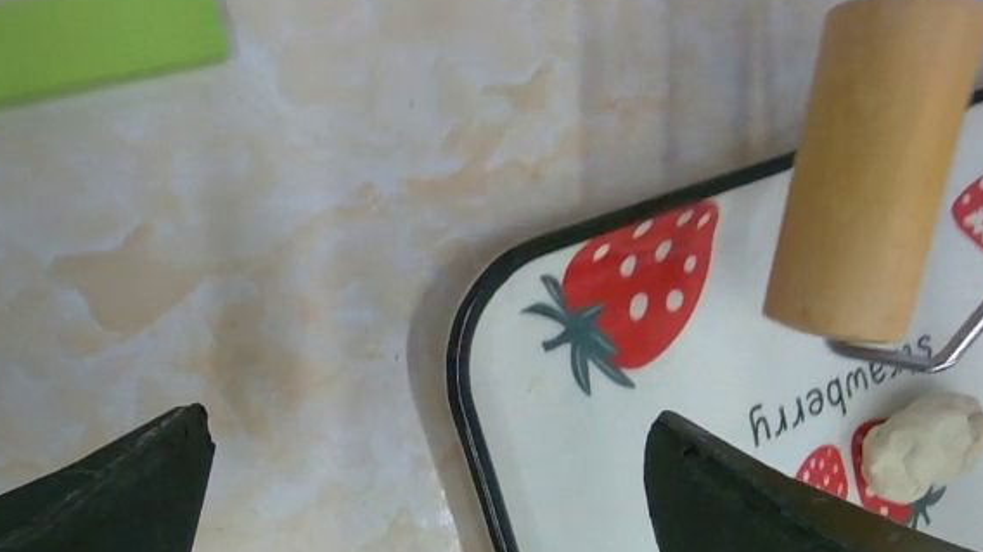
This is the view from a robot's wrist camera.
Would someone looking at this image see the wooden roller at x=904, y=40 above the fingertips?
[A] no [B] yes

[B] yes

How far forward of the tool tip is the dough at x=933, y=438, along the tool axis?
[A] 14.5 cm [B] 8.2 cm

[B] 8.2 cm

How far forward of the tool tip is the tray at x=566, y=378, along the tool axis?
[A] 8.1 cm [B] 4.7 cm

[A] 8.1 cm

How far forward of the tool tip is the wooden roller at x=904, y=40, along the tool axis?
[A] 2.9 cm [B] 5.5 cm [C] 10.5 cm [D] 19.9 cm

[C] 10.5 cm

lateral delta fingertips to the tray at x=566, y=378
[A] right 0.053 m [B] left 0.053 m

[A] right 0.053 m

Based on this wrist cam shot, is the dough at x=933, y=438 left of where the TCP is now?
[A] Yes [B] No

[B] No

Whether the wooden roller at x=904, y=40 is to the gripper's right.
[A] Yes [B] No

[A] Yes

